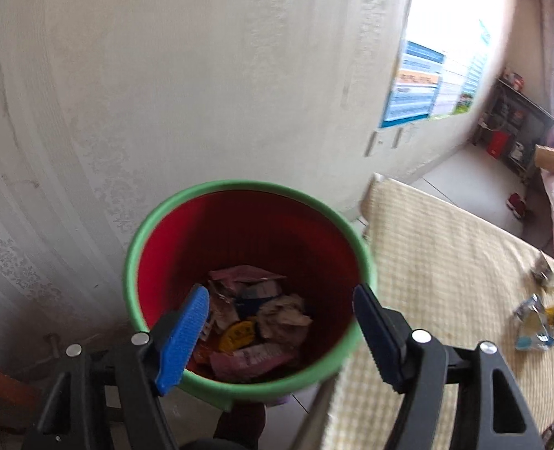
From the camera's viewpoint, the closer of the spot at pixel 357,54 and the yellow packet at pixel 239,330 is the yellow packet at pixel 239,330.
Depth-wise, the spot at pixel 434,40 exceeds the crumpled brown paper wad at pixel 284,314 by 189 mm.
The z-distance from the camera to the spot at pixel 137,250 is 225 mm.
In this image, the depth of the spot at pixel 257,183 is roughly 310 mm.
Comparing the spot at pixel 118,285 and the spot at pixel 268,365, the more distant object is the spot at pixel 118,285.
